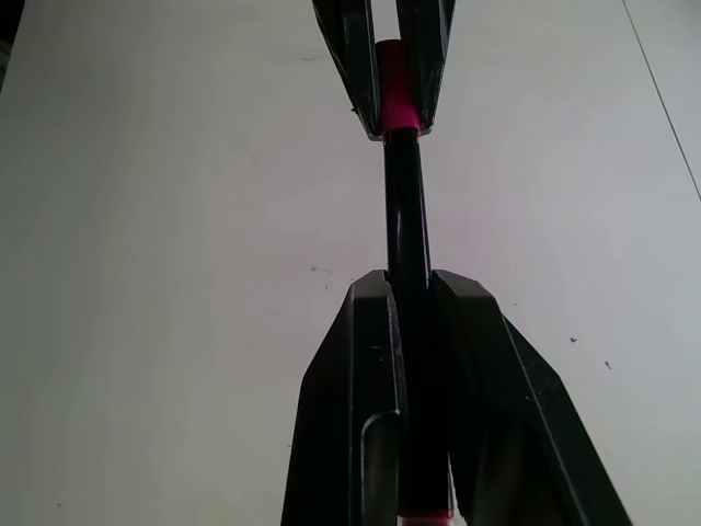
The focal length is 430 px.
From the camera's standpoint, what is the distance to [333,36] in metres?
0.105

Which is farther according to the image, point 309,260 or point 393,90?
point 309,260

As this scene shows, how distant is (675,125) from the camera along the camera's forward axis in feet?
0.971

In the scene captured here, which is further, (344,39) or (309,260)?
(309,260)

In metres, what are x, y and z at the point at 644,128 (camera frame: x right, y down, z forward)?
(0.206, -0.092, 0.294)

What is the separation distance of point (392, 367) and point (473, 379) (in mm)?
12

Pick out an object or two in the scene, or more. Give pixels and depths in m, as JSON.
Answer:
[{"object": "cap", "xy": [394, 92], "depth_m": 0.107}, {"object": "thin black marker", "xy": [405, 209], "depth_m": 0.101}]

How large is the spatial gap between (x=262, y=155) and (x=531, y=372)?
18.0cm

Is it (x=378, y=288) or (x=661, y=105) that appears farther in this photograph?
(x=661, y=105)

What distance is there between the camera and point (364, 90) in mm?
105

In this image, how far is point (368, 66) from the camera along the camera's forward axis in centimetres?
10.4

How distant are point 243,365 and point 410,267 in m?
0.106

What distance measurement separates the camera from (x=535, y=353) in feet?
0.222

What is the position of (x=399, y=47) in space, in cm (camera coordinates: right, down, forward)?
(1.4, -5.5, 10.9)

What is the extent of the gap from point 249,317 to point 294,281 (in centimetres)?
2.5

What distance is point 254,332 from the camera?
0.595ft

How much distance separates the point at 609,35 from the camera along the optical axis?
0.324 meters

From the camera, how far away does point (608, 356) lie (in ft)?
0.702
